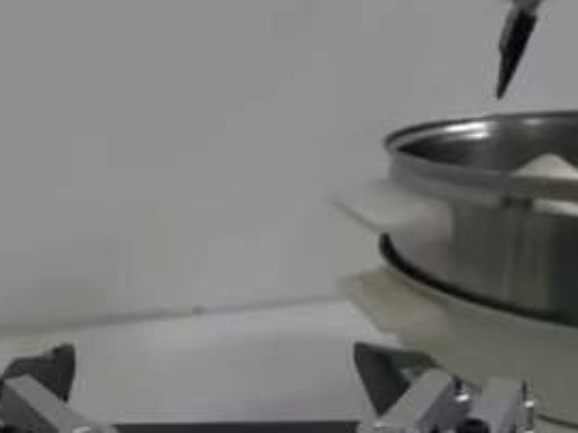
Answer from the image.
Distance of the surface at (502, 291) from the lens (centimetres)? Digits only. 38.5
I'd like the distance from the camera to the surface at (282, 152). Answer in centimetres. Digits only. 75.3
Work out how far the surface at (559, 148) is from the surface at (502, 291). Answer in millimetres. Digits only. 247
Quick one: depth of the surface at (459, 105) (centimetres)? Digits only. 79.3
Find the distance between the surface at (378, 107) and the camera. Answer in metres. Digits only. 0.769
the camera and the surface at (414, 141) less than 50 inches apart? Yep
